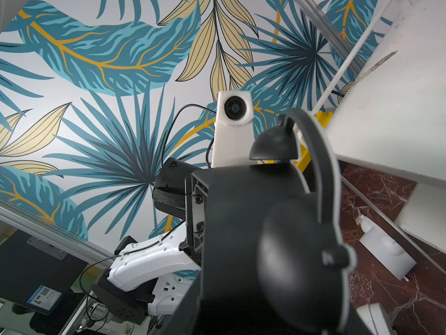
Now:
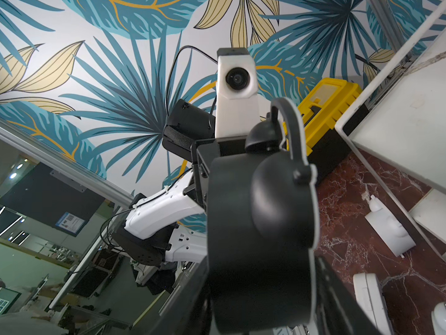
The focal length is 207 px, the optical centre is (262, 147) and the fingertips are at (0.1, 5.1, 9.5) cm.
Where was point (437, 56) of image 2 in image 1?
[376, 64]
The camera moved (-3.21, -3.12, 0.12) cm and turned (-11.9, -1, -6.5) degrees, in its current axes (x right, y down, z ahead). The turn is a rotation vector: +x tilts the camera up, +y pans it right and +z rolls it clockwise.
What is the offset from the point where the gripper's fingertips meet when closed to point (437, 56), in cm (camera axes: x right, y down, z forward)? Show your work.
Match in image 1: (376, 64)
Lens distortion: small
Without the rotation = (376, 64) rotated by (11.9, 1, 6.5) degrees = (406, 24)
Parallax in y = 24 - 56 = -32 px
Pixels from centre = 24 - 147 = -123 px
Depth = (focal length * move down - pixels from centre * move ahead) / parallax = (207 * (-3.12) - (-123) * 0.12) / (-32) = (-645.84 - (-14.76)) / (-32) = -631.08 / (-32) = 19.7 cm
Right of the camera ~ 16.7 cm
Down from the camera ~ -8.1 cm
Offset = (right, down, depth) - fingertips = (16.7, -8.1, 19.7) - (0.1, 5.1, 9.5) = (16.6, -13.2, 10.2) cm
Would the fingertips close on that exact spot? no
